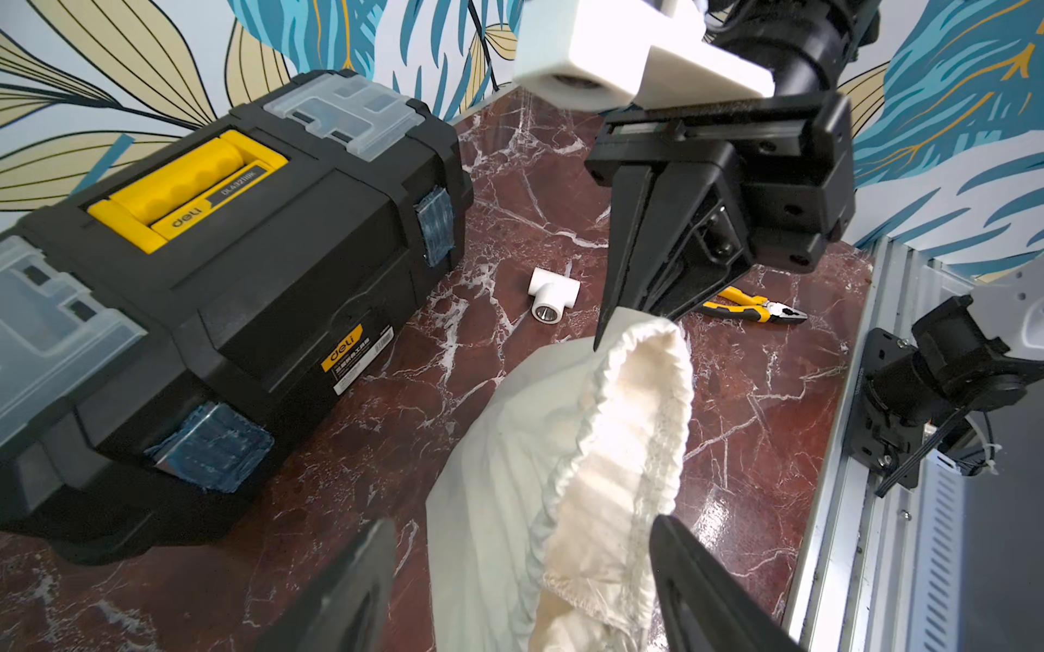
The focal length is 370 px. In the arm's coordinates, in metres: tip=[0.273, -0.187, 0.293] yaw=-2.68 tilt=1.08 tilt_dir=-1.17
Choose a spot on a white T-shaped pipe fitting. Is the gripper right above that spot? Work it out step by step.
White T-shaped pipe fitting: pixel (553, 294)
Where the gripper would land: (491, 577)
Error right in the image ≈ 0.065 m
Error up in the image ≈ 0.272 m
Image right, in the arm's axes = (cos(yaw), sin(yaw)) = (cos(-2.68), sin(-2.68)) = (-0.895, -0.445)
Image up, in the arm's axes = (-sin(yaw), cos(yaw)) = (0.445, -0.895)
Move = error right × image right + error up × image up = 0.065 × (-0.895, -0.445) + 0.272 × (0.445, -0.895) = (0.063, -0.272) m
Goal = tip + move = (0.273, -0.187) + (0.063, -0.272) = (0.336, -0.459) m
Length of the move = √(0.063² + (-0.272)²) = 0.279 m
Lined up (within 0.02 m)? 0.279 ≥ 0.02, so no
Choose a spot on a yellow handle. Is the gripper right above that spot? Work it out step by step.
Yellow handle: pixel (180, 183)
Where the gripper would land: (491, 577)
Error right in the image ≈ -0.263 m
Error up in the image ≈ 0.241 m
Image right, in the arm's axes = (cos(yaw), sin(yaw)) = (cos(-2.68), sin(-2.68)) = (-0.895, -0.445)
Image up, in the arm's axes = (-sin(yaw), cos(yaw)) = (0.445, -0.895)
Move = error right × image right + error up × image up = -0.263 × (-0.895, -0.445) + 0.241 × (0.445, -0.895) = (0.343, -0.099) m
Goal = tip + move = (0.273, -0.187) + (0.343, -0.099) = (0.616, -0.286) m
Length of the move = √(0.343² + (-0.099)²) = 0.357 m
Lined up (within 0.02 m)? 0.357 ≥ 0.02, so no
